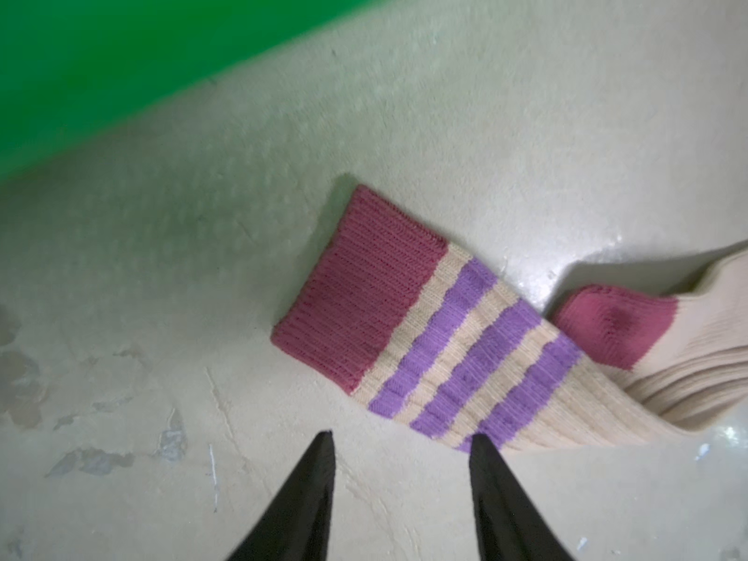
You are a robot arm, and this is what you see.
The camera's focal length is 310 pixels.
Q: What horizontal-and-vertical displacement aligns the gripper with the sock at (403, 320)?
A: left by 0.4 cm, then up by 1.2 cm
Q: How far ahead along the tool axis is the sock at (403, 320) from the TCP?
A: approx. 4.7 cm
